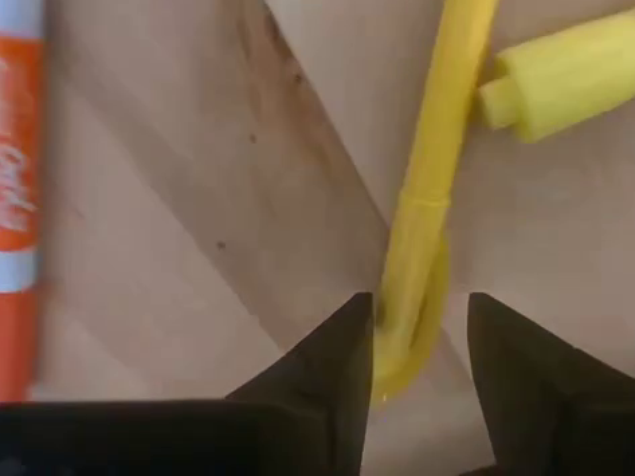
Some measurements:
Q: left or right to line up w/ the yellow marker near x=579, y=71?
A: right
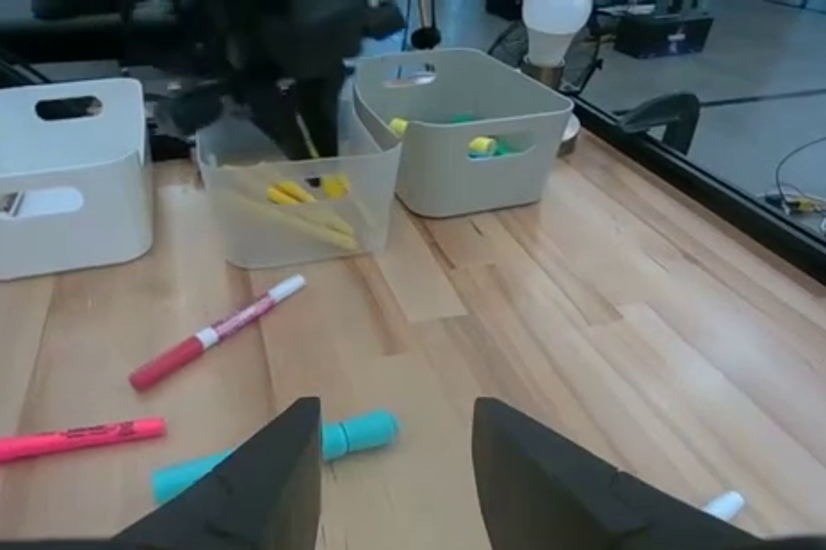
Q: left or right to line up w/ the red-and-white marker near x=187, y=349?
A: left
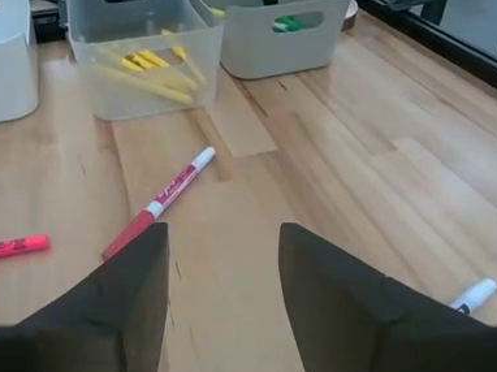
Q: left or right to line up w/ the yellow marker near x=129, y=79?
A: left
